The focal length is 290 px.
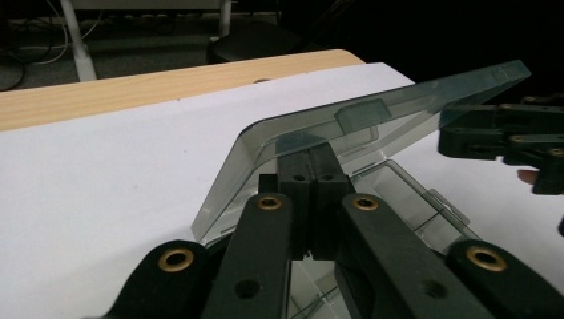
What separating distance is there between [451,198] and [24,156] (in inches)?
16.70

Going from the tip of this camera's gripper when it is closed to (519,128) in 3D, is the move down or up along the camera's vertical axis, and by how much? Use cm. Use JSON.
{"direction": "up", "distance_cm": 3.3}

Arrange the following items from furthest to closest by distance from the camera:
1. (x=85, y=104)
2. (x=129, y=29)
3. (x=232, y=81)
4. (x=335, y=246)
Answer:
1. (x=129, y=29)
2. (x=232, y=81)
3. (x=85, y=104)
4. (x=335, y=246)

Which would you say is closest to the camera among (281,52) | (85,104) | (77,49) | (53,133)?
(53,133)

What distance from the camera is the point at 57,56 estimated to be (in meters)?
1.373

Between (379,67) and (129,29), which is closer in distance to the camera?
(379,67)

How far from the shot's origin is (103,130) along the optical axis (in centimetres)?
28.7

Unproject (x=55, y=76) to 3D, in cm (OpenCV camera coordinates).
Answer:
(-101.3, -37.3, 127.8)

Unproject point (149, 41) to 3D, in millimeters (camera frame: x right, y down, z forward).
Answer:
(-769, -686, 1668)

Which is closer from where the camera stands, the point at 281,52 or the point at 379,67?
the point at 379,67

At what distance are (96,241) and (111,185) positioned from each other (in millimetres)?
53

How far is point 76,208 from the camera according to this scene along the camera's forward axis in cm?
22.6

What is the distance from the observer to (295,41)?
3.410ft

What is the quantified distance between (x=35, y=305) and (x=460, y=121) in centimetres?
33.3

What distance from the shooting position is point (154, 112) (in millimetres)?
322

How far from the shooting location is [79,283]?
191 millimetres

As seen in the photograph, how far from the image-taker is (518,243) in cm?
29.7

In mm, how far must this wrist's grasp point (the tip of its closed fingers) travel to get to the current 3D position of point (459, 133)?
163

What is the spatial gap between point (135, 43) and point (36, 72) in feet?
1.691

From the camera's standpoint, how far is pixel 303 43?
716 mm

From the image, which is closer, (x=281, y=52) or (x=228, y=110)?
(x=228, y=110)

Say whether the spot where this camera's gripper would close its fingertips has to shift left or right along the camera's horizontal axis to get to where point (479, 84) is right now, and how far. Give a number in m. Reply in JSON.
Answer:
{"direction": "right", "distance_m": 0.092}

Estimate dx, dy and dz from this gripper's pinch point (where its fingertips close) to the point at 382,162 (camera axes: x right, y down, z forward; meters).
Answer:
(0.086, -0.005, 0.162)

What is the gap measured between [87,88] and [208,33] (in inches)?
67.21

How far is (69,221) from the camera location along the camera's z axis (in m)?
0.218

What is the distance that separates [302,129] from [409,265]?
1.94 inches

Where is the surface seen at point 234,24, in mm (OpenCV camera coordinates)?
(-337, -964, 2051)
